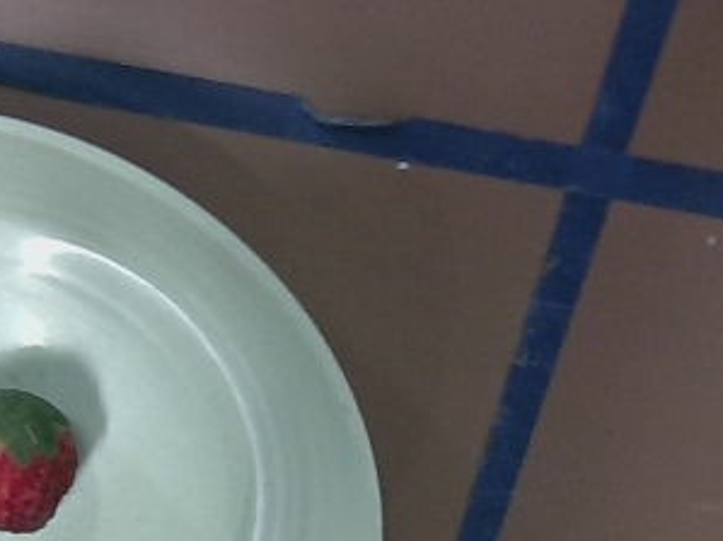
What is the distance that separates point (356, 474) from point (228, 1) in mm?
104

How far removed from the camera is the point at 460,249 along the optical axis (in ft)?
0.833

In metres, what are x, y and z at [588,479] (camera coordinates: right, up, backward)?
(0.054, -0.050, -0.272)

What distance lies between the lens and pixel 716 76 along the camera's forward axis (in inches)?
9.52

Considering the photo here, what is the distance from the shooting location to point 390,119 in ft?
0.801

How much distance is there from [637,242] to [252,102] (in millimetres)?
88

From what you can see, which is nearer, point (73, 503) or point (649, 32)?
point (649, 32)

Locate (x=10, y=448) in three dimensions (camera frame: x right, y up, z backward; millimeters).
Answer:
(-75, -38, -236)

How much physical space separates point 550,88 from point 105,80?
0.093m

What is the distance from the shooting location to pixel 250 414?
25.6 centimetres

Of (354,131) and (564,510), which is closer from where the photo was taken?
(354,131)

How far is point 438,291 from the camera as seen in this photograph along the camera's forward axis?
0.842 feet

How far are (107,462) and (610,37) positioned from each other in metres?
0.146

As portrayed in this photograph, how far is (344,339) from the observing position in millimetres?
261

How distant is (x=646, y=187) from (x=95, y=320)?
0.123 metres

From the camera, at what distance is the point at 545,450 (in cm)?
27.0

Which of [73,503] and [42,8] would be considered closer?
[42,8]

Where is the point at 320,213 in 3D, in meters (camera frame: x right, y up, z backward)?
(-0.009, 0.012, -0.251)

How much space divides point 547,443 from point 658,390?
0.028 meters

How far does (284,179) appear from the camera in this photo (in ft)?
0.815

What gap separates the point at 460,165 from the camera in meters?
0.248
